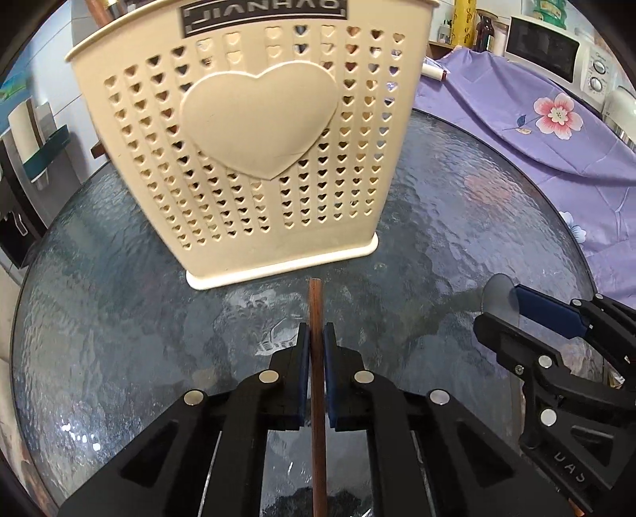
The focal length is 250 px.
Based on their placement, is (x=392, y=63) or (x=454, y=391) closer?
(x=392, y=63)

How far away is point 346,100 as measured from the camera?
3.07 inches

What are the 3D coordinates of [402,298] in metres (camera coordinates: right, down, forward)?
(0.053, 0.019, 0.145)

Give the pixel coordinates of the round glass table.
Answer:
(99, 298)

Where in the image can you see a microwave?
(545,52)

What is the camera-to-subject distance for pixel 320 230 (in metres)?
0.136

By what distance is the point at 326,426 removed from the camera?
10.3 centimetres

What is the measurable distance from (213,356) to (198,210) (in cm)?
8.0

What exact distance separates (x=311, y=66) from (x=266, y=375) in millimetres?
108

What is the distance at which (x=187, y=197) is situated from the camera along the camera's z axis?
94 mm

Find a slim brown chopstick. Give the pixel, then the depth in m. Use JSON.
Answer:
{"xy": [315, 302], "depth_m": 0.136}

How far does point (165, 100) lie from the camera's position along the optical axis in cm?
5.6

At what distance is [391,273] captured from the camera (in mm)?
156

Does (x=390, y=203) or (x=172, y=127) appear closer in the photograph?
(x=172, y=127)

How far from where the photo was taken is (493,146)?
44.2 centimetres

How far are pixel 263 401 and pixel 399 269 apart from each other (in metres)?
0.123

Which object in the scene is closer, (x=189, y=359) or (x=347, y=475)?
(x=347, y=475)

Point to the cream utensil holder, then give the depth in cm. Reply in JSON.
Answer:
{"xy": [247, 139], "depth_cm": 8.0}

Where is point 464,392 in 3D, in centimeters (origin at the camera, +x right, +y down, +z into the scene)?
(8.4, 7.2, 10.8)

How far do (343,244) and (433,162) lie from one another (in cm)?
19.2

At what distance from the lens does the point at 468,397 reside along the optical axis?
0.106 m
